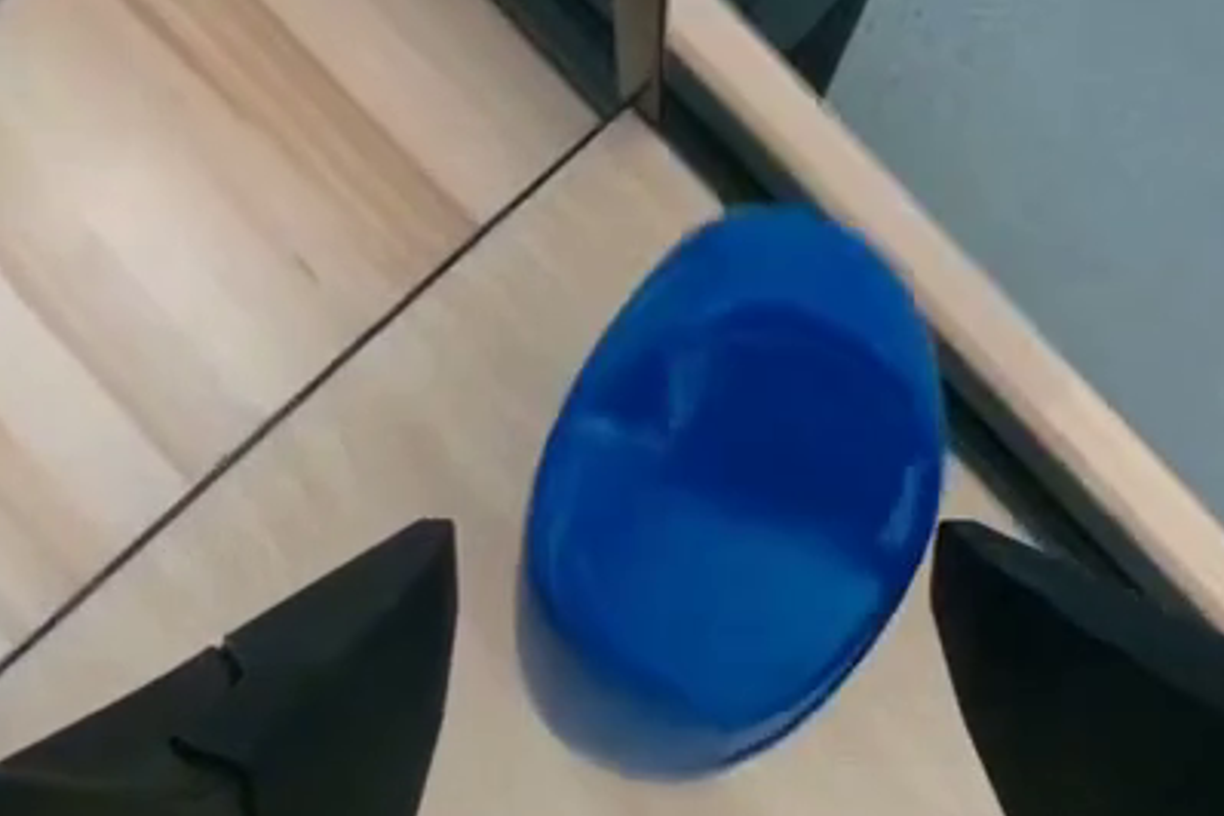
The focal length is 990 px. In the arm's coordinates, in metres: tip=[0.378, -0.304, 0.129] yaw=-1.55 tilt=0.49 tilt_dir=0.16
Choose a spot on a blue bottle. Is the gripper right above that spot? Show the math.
Blue bottle: pixel (734, 486)
Going straight down, the gripper lands at: (706, 556)
Gap right in the image ~ 0.002 m
Gap up in the image ~ 0.008 m
Image right, in the arm's axes = (cos(yaw), sin(yaw)) = (cos(-1.55), sin(-1.55)) = (0.021, -1.000)
Image up, in the arm's axes = (-sin(yaw), cos(yaw)) = (1.000, 0.021)
Move = gap right * image right + gap up * image up = 0.002 * (0.021, -1.000) + 0.008 * (1.000, 0.021) = (0.008, -0.002) m
Goal = tip + move = (0.378, -0.304) + (0.008, -0.002) = (0.386, -0.306) m
Length of the move = sqrt(0.008**2 + (-0.002)**2) = 0.008 m
Lined up (within 0.02 m)? 0.008 < 0.02, so yes
